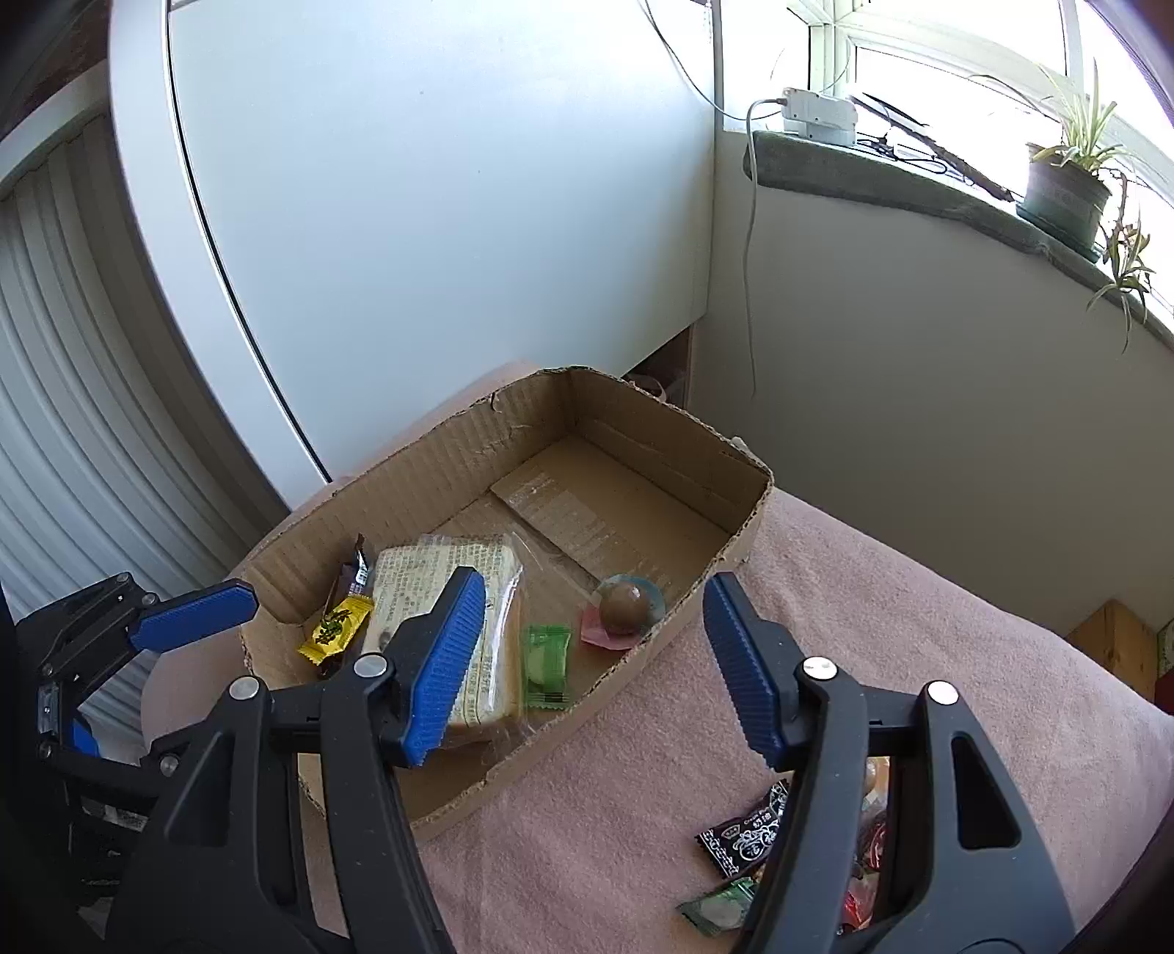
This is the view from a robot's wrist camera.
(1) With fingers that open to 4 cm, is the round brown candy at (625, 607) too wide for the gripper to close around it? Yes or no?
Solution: No
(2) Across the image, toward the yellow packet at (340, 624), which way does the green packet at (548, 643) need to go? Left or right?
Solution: Left
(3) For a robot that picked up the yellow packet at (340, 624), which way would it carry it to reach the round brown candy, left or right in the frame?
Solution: Right
